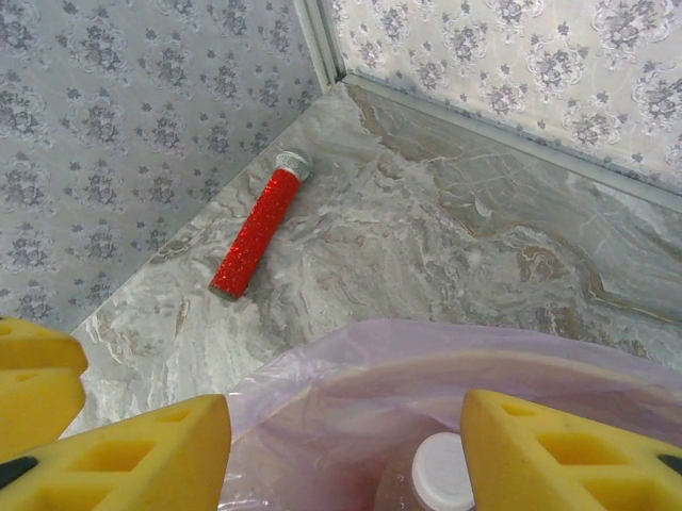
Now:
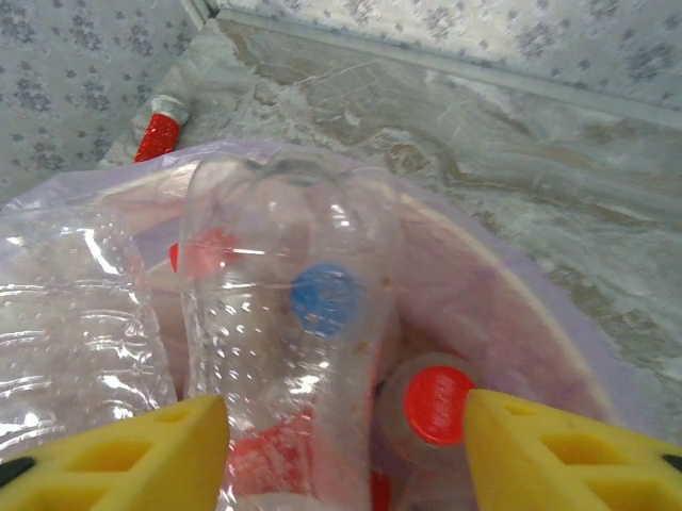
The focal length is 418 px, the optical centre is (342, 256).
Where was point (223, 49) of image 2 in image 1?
[349, 113]
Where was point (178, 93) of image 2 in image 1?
[298, 149]
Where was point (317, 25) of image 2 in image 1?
[448, 105]
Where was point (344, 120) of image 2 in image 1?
[474, 209]
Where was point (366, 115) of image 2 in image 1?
[498, 208]
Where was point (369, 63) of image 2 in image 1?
[504, 154]
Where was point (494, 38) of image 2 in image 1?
[653, 154]
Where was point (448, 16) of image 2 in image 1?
[603, 124]
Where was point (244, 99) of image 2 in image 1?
[367, 167]
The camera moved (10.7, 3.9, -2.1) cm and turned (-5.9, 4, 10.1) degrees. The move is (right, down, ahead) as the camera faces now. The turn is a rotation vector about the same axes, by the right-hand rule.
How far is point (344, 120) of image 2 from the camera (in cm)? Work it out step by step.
In image 1: (474, 209)
Lens distortion: small
Without the rotation = (474, 209) rotated by (5.9, -4, -10.1) degrees = (431, 146)
Parallax in x = 431 - 344 = 87 px
Pixels from centre = 431 - 342 = 89 px
Depth = (focal length * move right - pixels from centre * move ahead) / parallax = (418 * 10.7 - 89 * (-2.1)) / 87 = (4472.6 - (-186.9)) / 87 = 4659.5 / 87 = 53.6 cm
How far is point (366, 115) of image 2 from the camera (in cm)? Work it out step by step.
In image 1: (498, 208)
Lens distortion: small
Without the rotation = (498, 208) rotated by (5.9, -4, -10.1) degrees = (454, 141)
Parallax in x = 454 - 366 = 88 px
Pixels from centre = 454 - 342 = 112 px
Depth = (focal length * move right - pixels from centre * move ahead) / parallax = (418 * 10.7 - 112 * (-2.1)) / 88 = (4472.6 - (-235.2)) / 88 = 4707.8 / 88 = 53.5 cm
